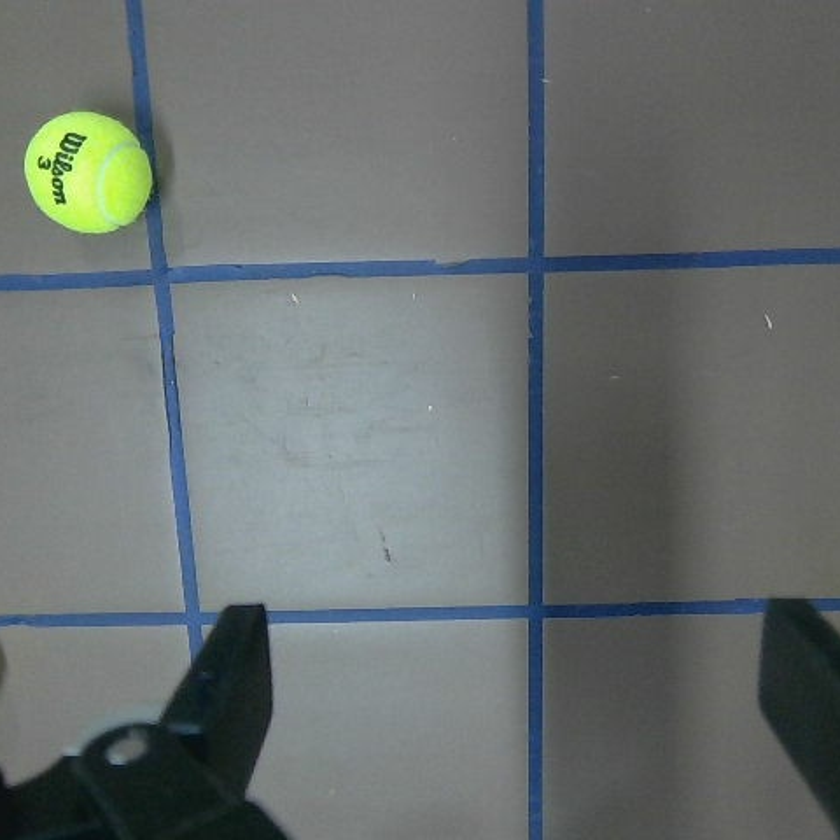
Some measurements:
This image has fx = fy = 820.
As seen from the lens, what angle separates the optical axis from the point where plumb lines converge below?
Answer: 13°
